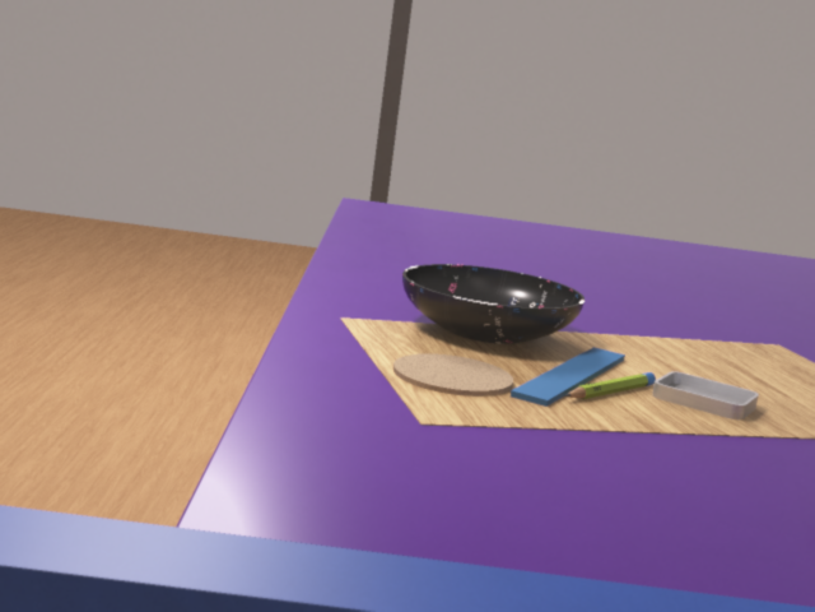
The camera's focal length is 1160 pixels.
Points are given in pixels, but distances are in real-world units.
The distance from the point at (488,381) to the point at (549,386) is 4.5cm.
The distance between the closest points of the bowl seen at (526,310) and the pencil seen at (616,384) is 8.1cm.
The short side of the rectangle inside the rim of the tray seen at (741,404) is 4.7cm.
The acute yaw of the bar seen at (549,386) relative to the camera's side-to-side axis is 62°.
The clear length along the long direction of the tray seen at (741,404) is 6.4cm.
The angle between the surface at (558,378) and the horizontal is 0°.
